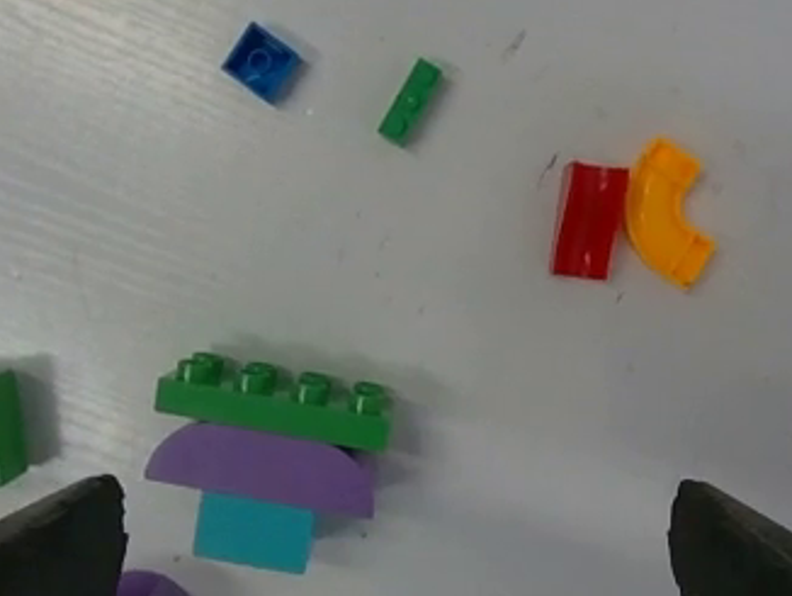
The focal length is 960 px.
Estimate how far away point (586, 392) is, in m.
0.29
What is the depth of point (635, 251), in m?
0.28
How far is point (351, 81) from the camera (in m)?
0.27
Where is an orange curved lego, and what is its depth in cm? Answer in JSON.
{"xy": [664, 239], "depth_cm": 27.4}
